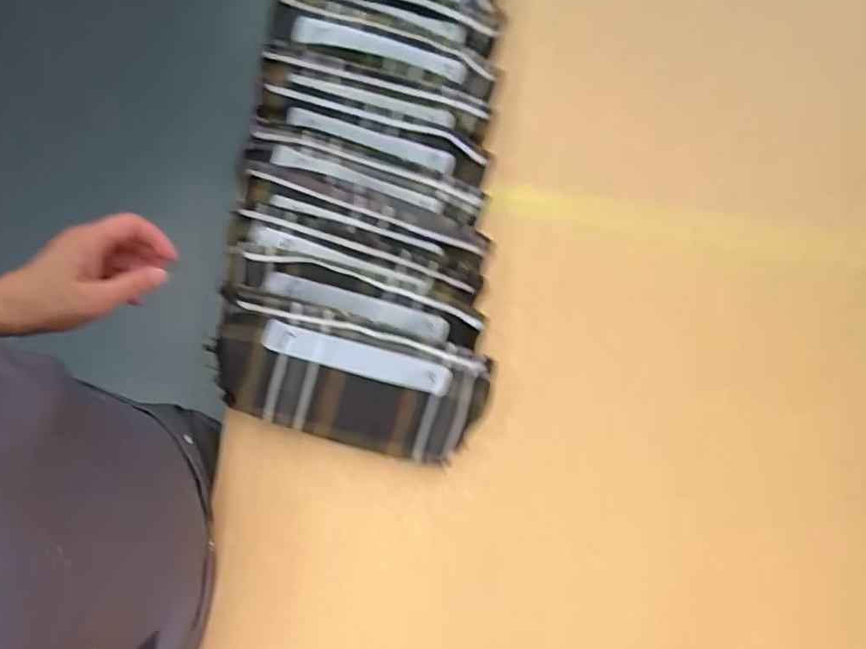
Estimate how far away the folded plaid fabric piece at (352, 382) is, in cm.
52.3
